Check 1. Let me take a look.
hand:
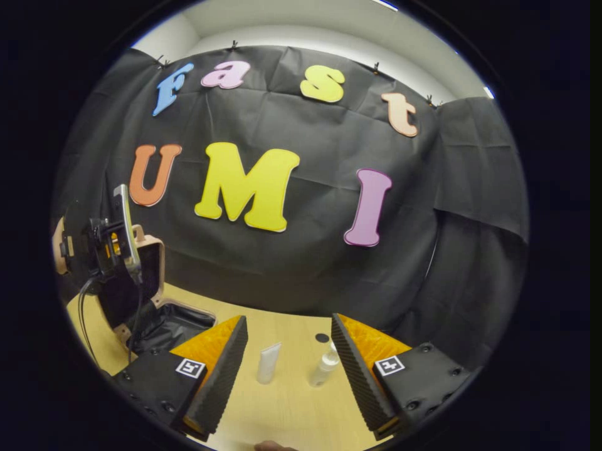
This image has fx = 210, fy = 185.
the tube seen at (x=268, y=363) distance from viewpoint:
35.7 cm
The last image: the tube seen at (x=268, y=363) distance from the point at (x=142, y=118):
125.7 cm
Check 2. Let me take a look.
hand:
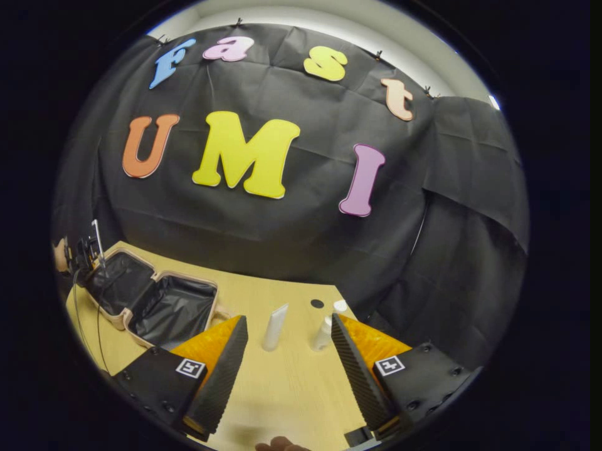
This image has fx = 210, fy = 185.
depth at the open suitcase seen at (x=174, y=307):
47.9 cm
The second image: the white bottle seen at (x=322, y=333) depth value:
47.4 cm
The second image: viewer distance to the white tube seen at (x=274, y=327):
43.3 cm
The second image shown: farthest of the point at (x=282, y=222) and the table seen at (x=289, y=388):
The point at (x=282, y=222)
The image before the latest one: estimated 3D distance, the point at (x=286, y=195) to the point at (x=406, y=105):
81.8 cm
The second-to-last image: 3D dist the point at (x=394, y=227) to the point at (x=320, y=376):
68.7 cm
